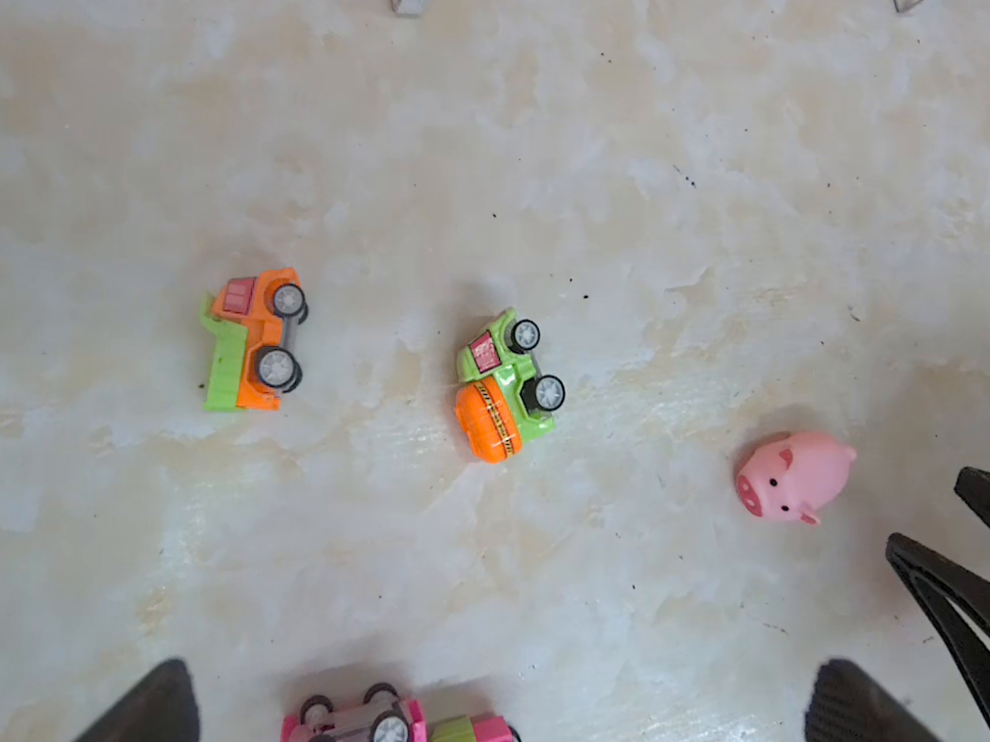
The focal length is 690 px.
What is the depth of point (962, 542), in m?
0.337
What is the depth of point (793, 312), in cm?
33.1
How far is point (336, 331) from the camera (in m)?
0.269
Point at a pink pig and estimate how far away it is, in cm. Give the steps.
Pixel: (791, 477)
Endpoints: (765, 517), (822, 432)
Size in the image = sqrt((822 - 765)**2 + (517 - 432)**2) = 102 px
Physical size ~ 4.2 cm
Distance = focal length * physical size / size in the image = 690 * 4.2 / 102 = 28.4 cm
